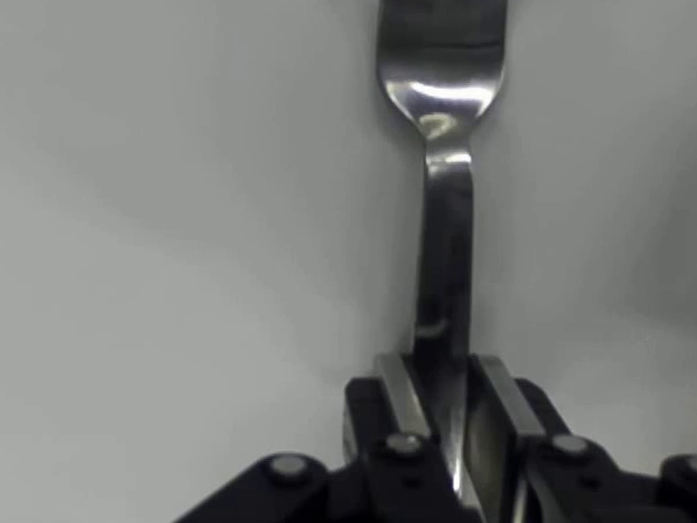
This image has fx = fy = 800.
Query: Tell me the distance between the fork near <446, 197> and point <587, 503>. [mm]
Result: roughly 70 millimeters
Query: Say the depth of the fork near <446, 197>. [mm]
Result: It's roughly 163 millimeters from the lens.
Query: From the camera's viewpoint, is point <624, 481> closer in than point <340, 396>?
Result: yes
Query: What is the distance between the camera and point <141, 474> (mm)?
Result: About 177 millimeters from the camera.
Query: Please tell me the depth of point <587, 503> as seen from the camera. [mm]
Result: It's about 112 millimeters away.
Query: I'd like to know the distance between point <60, 76> and point <624, 481>. [mm]
Result: Around 132 millimeters, point to point.
Query: distance from camera to point <60, 76> (mm)?
Result: Maybe 165 millimeters.
